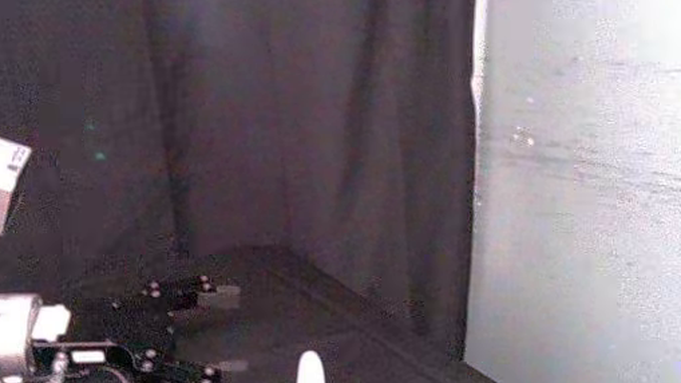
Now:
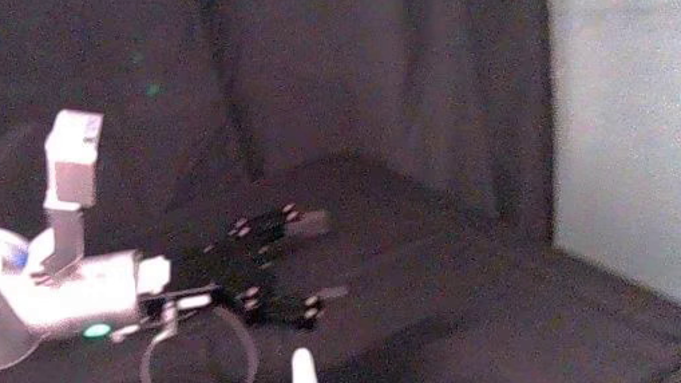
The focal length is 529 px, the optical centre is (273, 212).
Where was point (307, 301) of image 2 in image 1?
[205, 371]
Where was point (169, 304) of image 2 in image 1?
[60, 355]
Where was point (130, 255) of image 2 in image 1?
[30, 298]
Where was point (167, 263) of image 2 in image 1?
[68, 312]
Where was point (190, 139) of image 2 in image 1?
[125, 209]
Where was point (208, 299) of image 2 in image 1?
[102, 356]
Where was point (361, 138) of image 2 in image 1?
[293, 235]
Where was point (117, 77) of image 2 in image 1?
[64, 135]
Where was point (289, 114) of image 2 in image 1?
[227, 201]
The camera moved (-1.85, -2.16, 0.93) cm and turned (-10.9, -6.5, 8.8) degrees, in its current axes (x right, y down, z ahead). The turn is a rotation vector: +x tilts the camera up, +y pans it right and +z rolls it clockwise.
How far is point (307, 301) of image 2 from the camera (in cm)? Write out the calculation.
Match in image 1: (205, 371)
Lens distortion: small
Without the rotation = (205, 371) rotated by (10.9, 6.5, -8.8) degrees = (283, 269)
Parallax in y = 269 − 301 = -32 px
Pixels from centre = 269 − 212 = 57 px
Depth = (focal length × move down − pixels from centre × move ahead) ÷ parallax = (529 × (-2.16) − 57 × 0.93) ÷ (-32) = (-1142.64 − 53.01) ÷ (-32) = -1195.65 ÷ (-32) = 37.4 cm
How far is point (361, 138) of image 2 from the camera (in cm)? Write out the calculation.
Match in image 1: (293, 235)
Lens distortion: small
Without the rotation = (293, 235) rotated by (10.9, 6.5, -8.8) degrees = (350, 126)
Parallax in y = 126 − 138 = -12 px
Pixels from centre = 126 − 212 = -86 px
Depth = (focal length × move down − pixels from centre × move ahead) ÷ parallax = (529 × (-2.16) − (-86) × 0.93) ÷ (-12) = (-1142.64 − (-79.98)) ÷ (-12) = -1062.66 ÷ (-12) = 88.6 cm
